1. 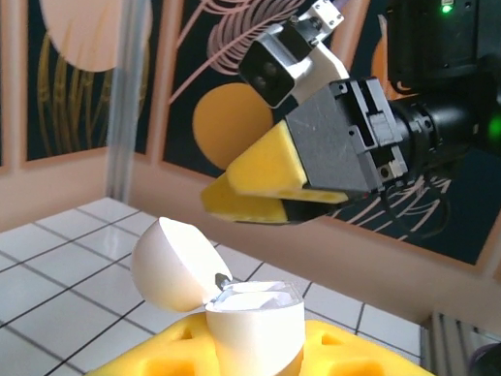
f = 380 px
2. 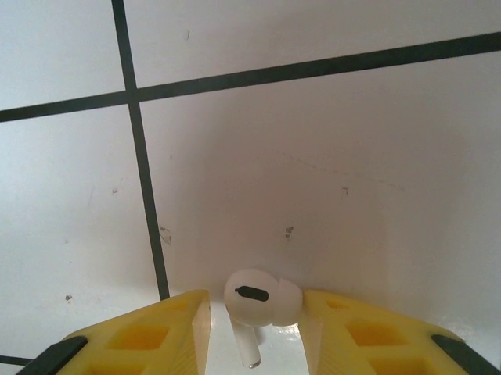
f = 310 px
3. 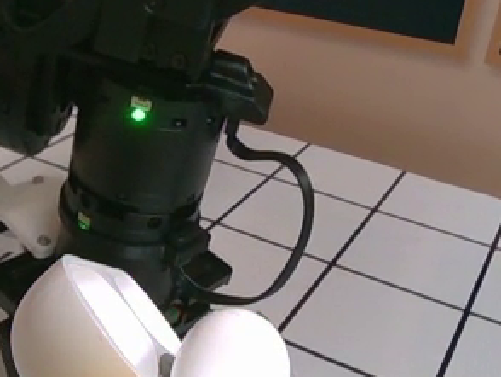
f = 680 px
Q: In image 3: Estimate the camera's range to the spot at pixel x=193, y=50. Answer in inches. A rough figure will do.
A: ~8 in.
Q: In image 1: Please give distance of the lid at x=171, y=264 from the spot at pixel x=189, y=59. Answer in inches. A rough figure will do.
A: ~30 in.
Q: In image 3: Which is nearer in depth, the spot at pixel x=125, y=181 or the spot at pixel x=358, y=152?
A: The spot at pixel x=125, y=181.
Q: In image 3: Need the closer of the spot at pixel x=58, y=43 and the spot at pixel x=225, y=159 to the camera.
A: The spot at pixel x=58, y=43.
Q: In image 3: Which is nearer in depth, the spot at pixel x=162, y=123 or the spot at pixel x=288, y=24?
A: The spot at pixel x=162, y=123.
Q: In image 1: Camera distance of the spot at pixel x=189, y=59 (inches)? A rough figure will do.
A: ~31 in.
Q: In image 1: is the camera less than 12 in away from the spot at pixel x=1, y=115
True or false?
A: False.
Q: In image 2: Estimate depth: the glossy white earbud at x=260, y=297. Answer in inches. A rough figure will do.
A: ~3 in.
